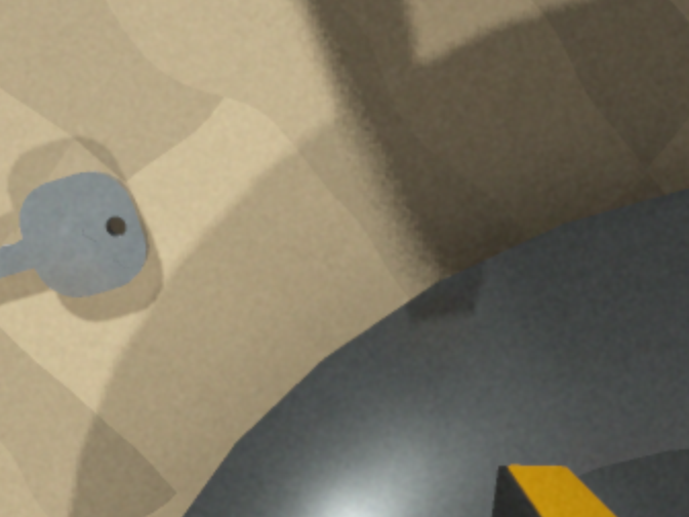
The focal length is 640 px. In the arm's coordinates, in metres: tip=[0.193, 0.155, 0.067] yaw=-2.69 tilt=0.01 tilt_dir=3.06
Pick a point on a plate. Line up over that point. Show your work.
Plate: at (378, 487)
Where the gripper would land: (228, 411)
Gap right in the image ≈ 0.031 m
Gap up in the image ≈ -0.012 m
Image right, in the arm's axes = (cos(yaw), sin(yaw)) = (cos(-2.69), sin(-2.69)) = (-0.900, -0.436)
Image up, in the arm's axes = (-sin(yaw), cos(yaw)) = (0.436, -0.900)
Move = gap right × image right + gap up × image up = 0.031 × (-0.900, -0.436) + (-0.012) × (0.436, -0.900) = (-0.033, -0.003) m
Goal = tip + move = (0.193, 0.155) + (-0.033, -0.003) = (0.160, 0.152) m
Length of the move = √((-0.033)² + (-0.003)²) = 0.033 m
Lined up to begin with (within 0.02 m)? 0.033 ≥ 0.02, so no
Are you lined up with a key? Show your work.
Key: at (64, 241)
Where the gripper would land: (228, 411)
Gap right in the image ≈ -0.031 m
Gap up in the image ≈ 0.036 m
Image right, in the arm's axes = (cos(yaw), sin(yaw)) = (cos(-2.69), sin(-2.69)) = (-0.900, -0.436)
Image up, in the arm's axes = (-sin(yaw), cos(yaw)) = (0.436, -0.900)
Move = gap right × image right + gap up × image up = -0.031 × (-0.900, -0.436) + 0.036 × (0.436, -0.900) = (0.044, -0.019) m
Goal = tip + move = (0.193, 0.155) + (0.044, -0.019) = (0.237, 0.136) m
Length of the move = √(0.044² + (-0.019)²) = 0.048 m
Lined up (within 0.02 m)? 0.048 ≥ 0.02, so no
